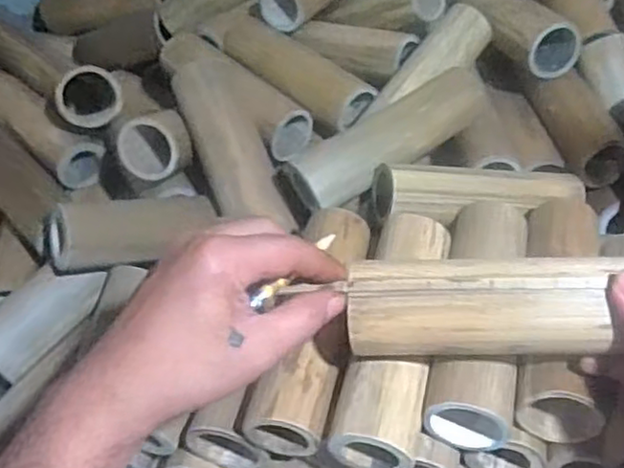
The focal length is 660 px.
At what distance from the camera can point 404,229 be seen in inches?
18.71

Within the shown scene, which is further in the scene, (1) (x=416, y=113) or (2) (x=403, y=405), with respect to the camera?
(1) (x=416, y=113)

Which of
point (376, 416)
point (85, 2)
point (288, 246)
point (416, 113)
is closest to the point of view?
point (288, 246)

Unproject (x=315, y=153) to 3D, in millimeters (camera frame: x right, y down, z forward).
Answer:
(4, -64, 533)

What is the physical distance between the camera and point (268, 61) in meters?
0.685

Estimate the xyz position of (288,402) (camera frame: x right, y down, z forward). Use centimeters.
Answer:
(-1.3, 10.1, 40.2)

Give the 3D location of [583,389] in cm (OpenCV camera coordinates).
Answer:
(16.2, 9.3, 37.7)

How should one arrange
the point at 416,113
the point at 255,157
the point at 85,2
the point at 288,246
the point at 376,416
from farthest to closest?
the point at 85,2
the point at 255,157
the point at 416,113
the point at 376,416
the point at 288,246

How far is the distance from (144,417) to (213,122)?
13.81 inches

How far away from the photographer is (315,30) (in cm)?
70.9

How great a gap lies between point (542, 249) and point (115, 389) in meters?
0.310

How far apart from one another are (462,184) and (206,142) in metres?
0.234

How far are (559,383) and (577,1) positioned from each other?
0.408 meters

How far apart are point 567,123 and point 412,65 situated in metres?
0.156

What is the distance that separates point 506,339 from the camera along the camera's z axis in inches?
14.15

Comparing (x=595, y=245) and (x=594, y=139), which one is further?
(x=594, y=139)

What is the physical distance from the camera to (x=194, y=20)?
29.13 inches

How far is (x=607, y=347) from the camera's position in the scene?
1.130ft

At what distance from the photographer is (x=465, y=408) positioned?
1.272ft

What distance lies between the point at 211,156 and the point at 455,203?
224mm

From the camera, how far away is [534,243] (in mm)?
481

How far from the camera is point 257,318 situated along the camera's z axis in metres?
0.333

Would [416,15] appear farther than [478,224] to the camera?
Yes
